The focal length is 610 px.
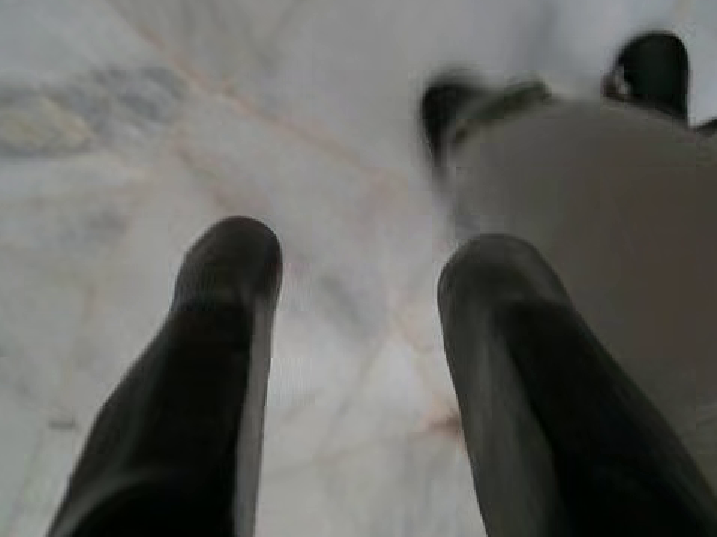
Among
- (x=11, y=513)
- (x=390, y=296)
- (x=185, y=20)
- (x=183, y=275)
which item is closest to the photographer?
(x=183, y=275)

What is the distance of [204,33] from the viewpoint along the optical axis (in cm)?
56.0

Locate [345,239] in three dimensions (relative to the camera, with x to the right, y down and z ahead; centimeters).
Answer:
(-1.4, -3.1, 63.5)

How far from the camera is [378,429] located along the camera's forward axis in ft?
2.350

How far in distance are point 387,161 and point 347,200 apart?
0.186ft

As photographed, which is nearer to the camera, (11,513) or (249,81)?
(249,81)

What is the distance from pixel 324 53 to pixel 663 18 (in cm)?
31.9

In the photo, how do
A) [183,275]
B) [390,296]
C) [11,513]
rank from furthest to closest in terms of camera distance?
[11,513] > [390,296] > [183,275]

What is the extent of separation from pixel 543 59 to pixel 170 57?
1.173 feet

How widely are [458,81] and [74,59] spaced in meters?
0.372

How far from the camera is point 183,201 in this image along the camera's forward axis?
614 millimetres

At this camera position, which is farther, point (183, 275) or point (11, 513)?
point (11, 513)

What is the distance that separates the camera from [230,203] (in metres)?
0.617

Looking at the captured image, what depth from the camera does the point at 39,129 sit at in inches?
22.98

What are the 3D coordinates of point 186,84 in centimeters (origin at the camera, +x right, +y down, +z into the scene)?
(-16.7, -17.9, 57.5)

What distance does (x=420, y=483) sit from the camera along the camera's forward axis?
0.745 m

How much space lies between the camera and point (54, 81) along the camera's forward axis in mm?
569

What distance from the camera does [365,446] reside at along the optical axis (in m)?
0.723

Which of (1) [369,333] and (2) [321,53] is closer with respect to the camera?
(2) [321,53]

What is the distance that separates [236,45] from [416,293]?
1.024ft

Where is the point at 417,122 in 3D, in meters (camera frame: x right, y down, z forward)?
(0.058, -0.144, 0.598)

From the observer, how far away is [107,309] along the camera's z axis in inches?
25.69

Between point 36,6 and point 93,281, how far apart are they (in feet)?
0.919
